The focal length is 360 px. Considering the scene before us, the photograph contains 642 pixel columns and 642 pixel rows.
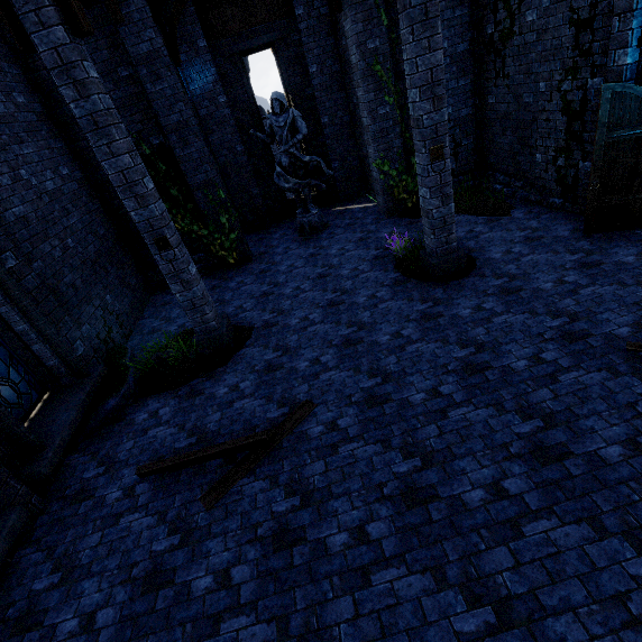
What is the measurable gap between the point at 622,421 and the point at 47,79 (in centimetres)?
1278

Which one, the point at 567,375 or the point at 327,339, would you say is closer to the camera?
the point at 567,375

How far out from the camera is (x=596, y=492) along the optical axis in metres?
3.54

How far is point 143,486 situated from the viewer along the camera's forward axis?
506 cm

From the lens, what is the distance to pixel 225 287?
398 inches

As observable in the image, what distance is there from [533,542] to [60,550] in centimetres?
549

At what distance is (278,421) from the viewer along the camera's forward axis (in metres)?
5.39

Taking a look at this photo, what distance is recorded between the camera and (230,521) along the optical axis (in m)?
4.29

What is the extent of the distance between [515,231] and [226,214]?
7.54 meters

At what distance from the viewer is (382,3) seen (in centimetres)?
854

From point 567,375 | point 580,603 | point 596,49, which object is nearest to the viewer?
point 580,603

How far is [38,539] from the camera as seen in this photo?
480cm

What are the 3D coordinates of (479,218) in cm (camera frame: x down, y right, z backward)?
(-267, 412, -936)

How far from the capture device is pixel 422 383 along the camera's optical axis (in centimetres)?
526

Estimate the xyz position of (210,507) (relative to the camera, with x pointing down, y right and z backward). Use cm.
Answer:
(233, -138, -449)

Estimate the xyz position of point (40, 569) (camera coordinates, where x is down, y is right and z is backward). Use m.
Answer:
(3.07, -3.46, -4.42)

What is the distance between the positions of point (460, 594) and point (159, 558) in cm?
324

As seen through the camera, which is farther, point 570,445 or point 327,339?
point 327,339

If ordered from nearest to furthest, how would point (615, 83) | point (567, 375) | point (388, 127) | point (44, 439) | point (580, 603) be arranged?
point (580, 603) → point (567, 375) → point (44, 439) → point (615, 83) → point (388, 127)

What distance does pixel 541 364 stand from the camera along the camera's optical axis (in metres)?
4.97

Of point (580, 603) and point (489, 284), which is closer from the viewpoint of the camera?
point (580, 603)

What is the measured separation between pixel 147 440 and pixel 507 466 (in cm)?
520

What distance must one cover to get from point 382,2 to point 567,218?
6710 mm
